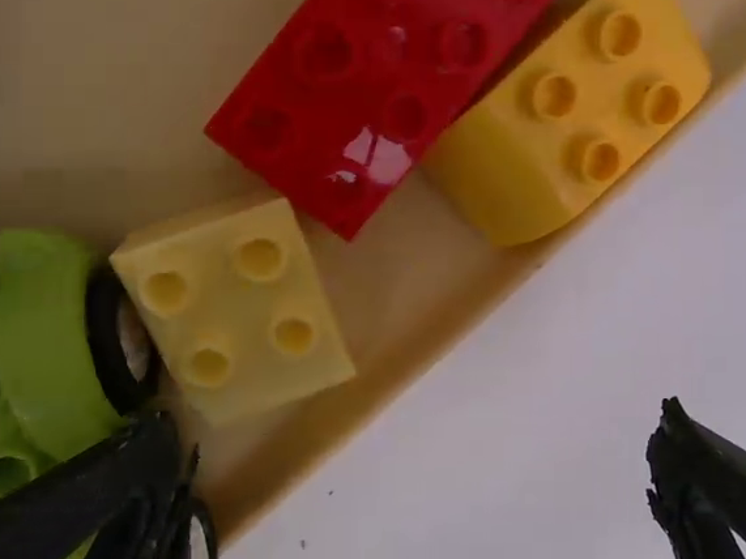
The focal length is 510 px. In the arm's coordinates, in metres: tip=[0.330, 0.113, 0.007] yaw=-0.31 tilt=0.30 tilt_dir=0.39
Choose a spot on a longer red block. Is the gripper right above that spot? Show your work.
Longer red block: pixel (396, 37)
Where the gripper would land: (384, 374)
Offset right in the image ≈ 0.000 m
Offset up in the image ≈ 0.071 m
Image right, in the arm's axes = (cos(yaw), sin(yaw)) = (cos(-0.31), sin(-0.31)) = (0.952, -0.305)
Image up, in the arm's axes = (-sin(yaw), cos(yaw)) = (0.305, 0.952)
Move = offset right * image right + offset up * image up = 0.000 * (0.952, -0.305) + 0.071 * (0.305, 0.952) = (0.022, 0.068) m
New position = tip + move = (0.330, 0.113) + (0.022, 0.068) = (0.352, 0.181) m
Distance to move = sqrt(0.022^2 + 0.068^2) = 0.071 m
Lined up (within 0.02 m)? 0.071 >= 0.02, so no
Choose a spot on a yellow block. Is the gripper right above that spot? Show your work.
Yellow block: pixel (600, 92)
Where the gripper would land: (384, 374)
Offset right in the image ≈ 0.040 m
Offset up in the image ≈ 0.063 m
Image right, in the arm's axes = (cos(yaw), sin(yaw)) = (cos(-0.31), sin(-0.31)) = (0.952, -0.305)
Image up, in the arm's axes = (-sin(yaw), cos(yaw)) = (0.305, 0.952)
Move = offset right * image right + offset up * image up = 0.040 * (0.952, -0.305) + 0.063 * (0.305, 0.952) = (0.057, 0.048) m
New position = tip + move = (0.330, 0.113) + (0.057, 0.048) = (0.387, 0.161) m
Distance to move = sqrt(0.057^2 + 0.048^2) = 0.075 m
Lined up (within 0.02 m)? 0.075 >= 0.02, so no
